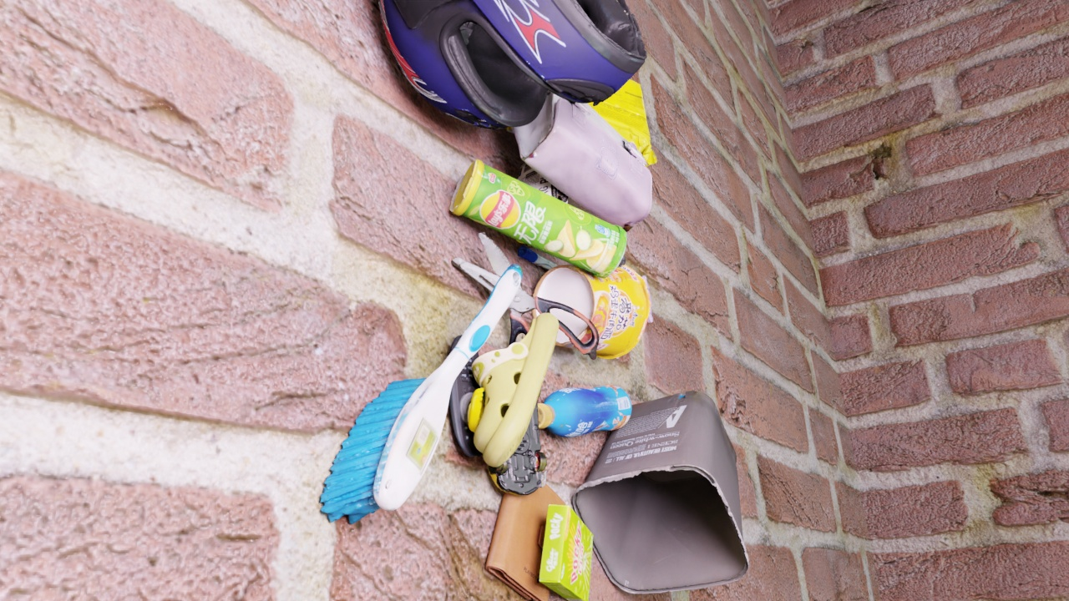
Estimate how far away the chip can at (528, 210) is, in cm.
95.0
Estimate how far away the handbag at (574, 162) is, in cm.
101.6
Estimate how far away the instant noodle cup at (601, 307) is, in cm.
104.7
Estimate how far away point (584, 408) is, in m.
0.988
